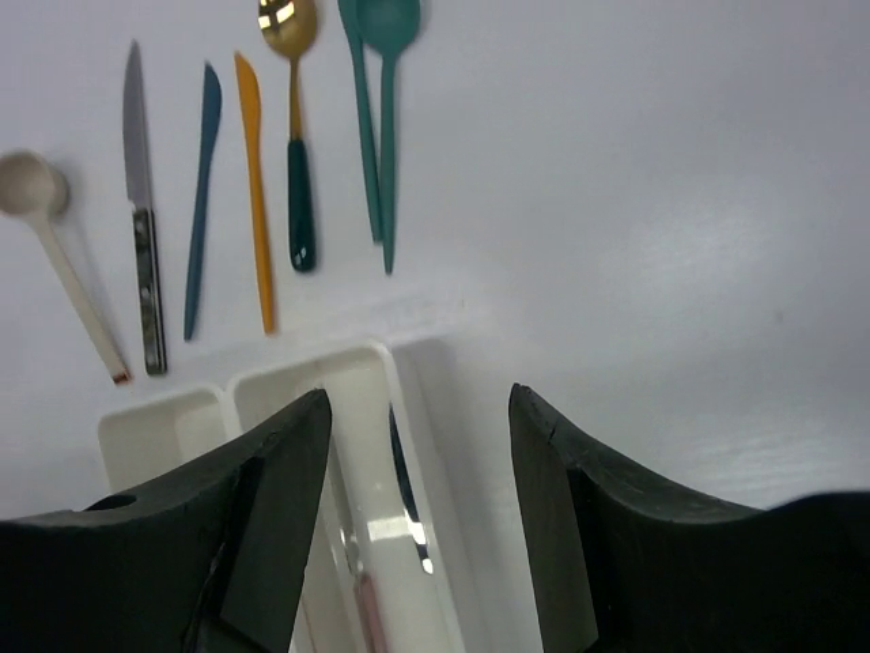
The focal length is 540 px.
Sideways, where's the beige spoon @ (30, 184) compared to the fingertips in centimeters? A rough figure will do. Write numbers in words.
Left by twenty-nine centimetres
if the hand moves 50 centimetres straight ahead, does it still fall short of the teal spoon @ (388, 41)
Reply YES or NO.
NO
What's the range from the camera to the beige spoon @ (30, 184) in centimeters? A rough figure will do. Write numbers in words.
Thirty-nine centimetres
